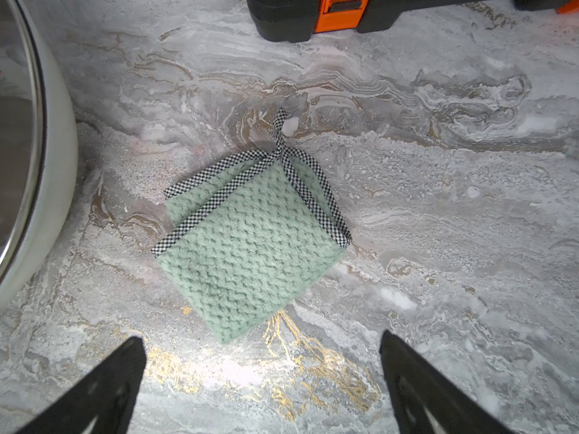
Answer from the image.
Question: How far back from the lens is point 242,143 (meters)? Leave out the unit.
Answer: 0.228

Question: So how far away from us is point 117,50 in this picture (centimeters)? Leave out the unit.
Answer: 22.2

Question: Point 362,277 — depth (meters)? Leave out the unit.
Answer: 0.230

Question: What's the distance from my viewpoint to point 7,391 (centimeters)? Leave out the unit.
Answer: 20.0

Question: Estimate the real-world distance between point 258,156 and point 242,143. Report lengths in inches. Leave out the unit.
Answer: 1.1

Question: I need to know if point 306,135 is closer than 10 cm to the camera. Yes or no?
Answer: no

